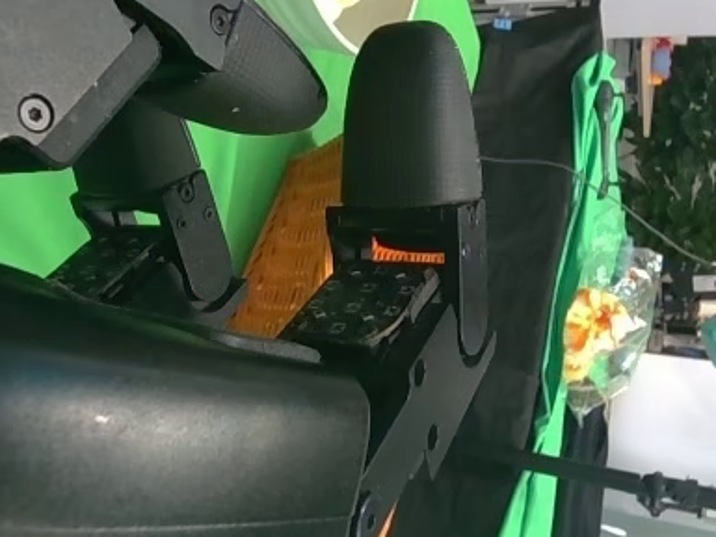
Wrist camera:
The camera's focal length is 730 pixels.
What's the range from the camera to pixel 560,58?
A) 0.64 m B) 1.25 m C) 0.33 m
B) 1.25 m
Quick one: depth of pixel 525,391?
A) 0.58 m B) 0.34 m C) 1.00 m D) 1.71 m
C) 1.00 m
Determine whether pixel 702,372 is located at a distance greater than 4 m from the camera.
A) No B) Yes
A) No
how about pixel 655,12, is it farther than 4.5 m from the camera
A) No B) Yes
A) No
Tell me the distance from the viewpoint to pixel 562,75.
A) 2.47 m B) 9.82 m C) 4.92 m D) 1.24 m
D) 1.24 m
